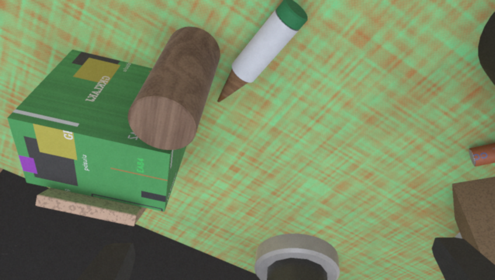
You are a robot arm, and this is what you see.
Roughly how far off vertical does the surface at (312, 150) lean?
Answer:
~90 degrees
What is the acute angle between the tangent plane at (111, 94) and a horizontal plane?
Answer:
~90 degrees
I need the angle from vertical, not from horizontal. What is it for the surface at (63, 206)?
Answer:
~57 degrees
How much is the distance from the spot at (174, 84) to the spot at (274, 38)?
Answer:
~6.8 cm
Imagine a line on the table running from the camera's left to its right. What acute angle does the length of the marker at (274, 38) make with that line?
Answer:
~54 degrees
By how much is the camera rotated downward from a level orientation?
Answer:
~48 degrees
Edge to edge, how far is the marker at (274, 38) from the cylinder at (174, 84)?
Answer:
~0.8 cm
